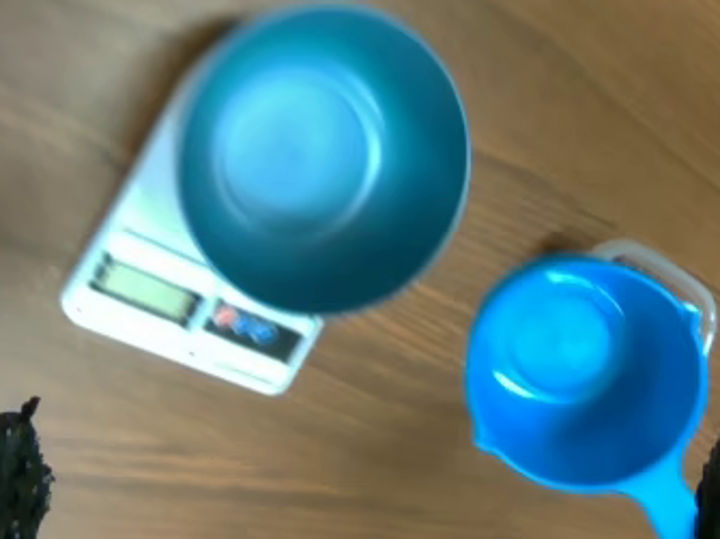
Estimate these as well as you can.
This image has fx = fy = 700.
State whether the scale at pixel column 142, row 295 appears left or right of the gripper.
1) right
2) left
2) left
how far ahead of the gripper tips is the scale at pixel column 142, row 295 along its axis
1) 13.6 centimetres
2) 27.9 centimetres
2) 27.9 centimetres
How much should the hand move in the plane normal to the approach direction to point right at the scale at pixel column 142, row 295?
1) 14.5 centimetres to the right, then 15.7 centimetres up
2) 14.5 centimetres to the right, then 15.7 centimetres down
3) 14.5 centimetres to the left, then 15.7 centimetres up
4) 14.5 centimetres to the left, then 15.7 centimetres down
4) 14.5 centimetres to the left, then 15.7 centimetres down
